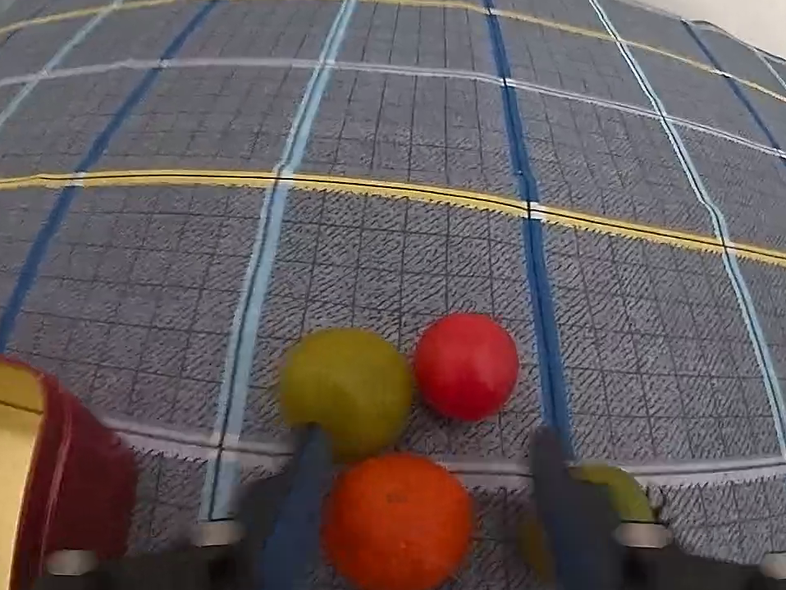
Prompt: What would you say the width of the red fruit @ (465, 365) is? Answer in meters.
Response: about 0.031 meters

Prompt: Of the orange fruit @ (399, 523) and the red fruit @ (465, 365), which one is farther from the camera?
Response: the red fruit

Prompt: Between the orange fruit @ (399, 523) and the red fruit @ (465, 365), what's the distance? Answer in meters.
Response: about 0.048 meters

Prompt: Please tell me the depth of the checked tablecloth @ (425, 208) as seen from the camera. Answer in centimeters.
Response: about 20.1 centimeters

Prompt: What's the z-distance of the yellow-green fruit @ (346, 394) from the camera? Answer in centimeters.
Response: about 12.4 centimeters

